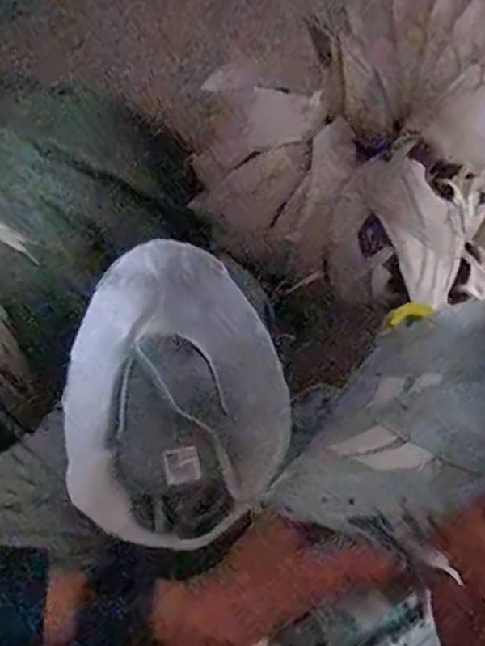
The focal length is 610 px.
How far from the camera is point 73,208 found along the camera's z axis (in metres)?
0.73

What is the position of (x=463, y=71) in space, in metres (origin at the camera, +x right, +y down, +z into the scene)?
(0.243, -0.276, 0.686)

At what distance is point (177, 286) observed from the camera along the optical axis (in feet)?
1.52

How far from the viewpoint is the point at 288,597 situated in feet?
1.13

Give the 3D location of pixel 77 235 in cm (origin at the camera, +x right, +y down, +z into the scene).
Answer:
(-19.7, -10.4, 72.4)

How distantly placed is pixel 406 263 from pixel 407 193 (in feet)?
0.23

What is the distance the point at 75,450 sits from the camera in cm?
41.9

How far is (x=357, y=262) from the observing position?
2.056 feet

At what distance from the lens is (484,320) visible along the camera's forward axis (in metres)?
0.44

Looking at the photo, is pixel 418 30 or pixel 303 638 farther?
pixel 418 30

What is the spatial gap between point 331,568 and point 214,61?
1.968 feet

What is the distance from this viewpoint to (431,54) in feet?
2.31

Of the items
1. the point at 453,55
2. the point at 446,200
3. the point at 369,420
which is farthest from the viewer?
the point at 453,55

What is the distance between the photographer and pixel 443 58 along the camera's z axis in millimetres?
698

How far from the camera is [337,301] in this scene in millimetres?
634

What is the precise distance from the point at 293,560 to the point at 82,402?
18.3 cm

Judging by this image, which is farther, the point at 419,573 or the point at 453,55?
the point at 453,55

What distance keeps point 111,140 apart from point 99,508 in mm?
479

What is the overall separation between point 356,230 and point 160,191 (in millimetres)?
273

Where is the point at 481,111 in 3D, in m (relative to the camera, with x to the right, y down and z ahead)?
(0.257, -0.226, 0.670)

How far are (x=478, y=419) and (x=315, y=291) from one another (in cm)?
27.8

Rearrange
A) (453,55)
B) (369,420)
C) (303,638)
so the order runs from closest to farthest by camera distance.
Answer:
(303,638) < (369,420) < (453,55)

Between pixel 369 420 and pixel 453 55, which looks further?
pixel 453 55
